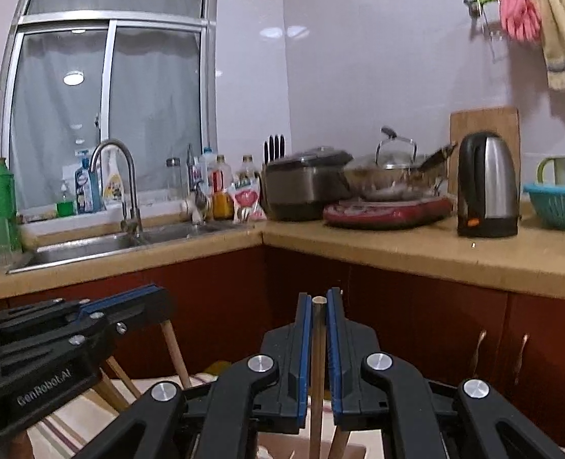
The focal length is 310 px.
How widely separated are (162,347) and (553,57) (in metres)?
1.391

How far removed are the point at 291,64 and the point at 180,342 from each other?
1.521 metres

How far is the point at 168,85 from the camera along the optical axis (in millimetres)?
1453

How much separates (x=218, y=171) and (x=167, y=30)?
935 mm

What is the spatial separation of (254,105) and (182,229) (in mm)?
813

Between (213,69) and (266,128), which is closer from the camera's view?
(213,69)

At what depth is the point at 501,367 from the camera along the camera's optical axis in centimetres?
40.1

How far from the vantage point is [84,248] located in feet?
2.876

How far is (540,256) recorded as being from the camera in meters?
0.388

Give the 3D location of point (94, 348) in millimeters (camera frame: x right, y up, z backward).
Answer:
(-76, -47, -101)

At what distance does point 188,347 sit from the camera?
830 millimetres

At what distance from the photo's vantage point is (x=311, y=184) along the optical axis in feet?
3.309

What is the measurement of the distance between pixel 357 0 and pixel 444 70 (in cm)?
60.8

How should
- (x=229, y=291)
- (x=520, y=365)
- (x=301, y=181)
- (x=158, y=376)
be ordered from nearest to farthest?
(x=520, y=365) < (x=158, y=376) < (x=229, y=291) < (x=301, y=181)

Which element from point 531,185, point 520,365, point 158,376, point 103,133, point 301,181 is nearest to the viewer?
point 520,365

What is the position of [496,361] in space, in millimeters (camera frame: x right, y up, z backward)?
(360, -233, -410)

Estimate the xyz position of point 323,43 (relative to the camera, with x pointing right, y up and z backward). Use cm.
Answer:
(18.5, 94.5, -137.7)

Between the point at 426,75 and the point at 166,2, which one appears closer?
the point at 426,75

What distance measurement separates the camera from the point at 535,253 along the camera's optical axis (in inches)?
16.23

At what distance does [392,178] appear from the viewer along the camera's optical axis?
2.609 ft

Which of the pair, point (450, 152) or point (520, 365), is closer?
point (520, 365)

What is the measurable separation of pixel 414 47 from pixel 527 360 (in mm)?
1130

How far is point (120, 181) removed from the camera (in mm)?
1245
